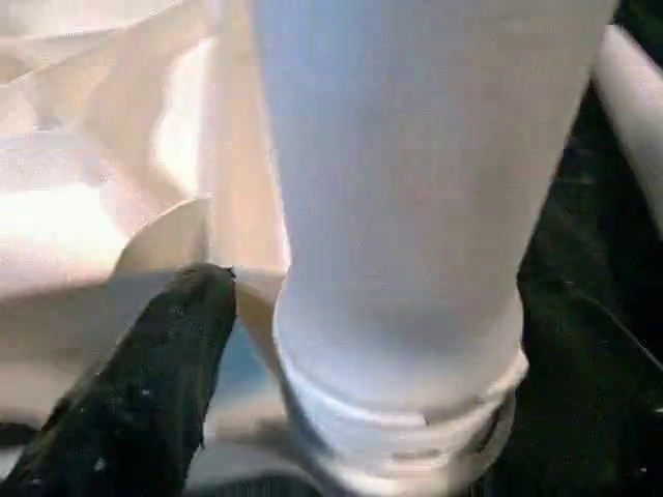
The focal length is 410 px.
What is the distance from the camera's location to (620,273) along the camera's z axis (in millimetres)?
186

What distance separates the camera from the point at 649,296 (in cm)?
17.5

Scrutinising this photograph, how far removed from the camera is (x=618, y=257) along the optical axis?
7.61 inches

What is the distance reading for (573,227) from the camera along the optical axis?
21.1 centimetres

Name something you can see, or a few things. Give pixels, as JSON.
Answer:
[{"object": "leg", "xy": [394, 208]}]
